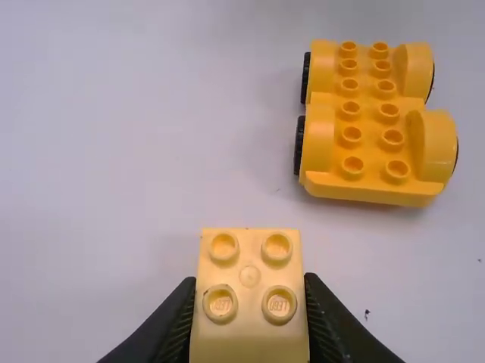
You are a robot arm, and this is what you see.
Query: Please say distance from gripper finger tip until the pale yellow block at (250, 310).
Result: Distance is 1.3 cm.
